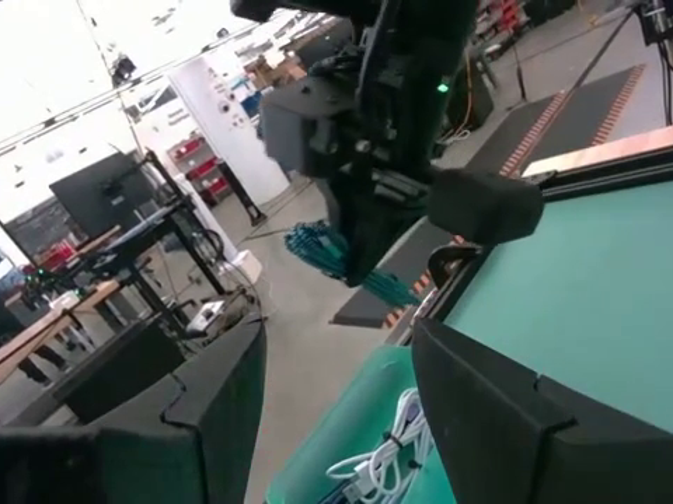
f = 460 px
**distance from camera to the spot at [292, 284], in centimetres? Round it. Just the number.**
346

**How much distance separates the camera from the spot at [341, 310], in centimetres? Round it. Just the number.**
267

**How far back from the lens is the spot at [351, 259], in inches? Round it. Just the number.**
12

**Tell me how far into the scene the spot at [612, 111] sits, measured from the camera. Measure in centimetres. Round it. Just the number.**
280

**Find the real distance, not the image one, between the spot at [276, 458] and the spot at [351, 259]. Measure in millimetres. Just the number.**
1783

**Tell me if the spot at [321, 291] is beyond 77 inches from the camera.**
Yes

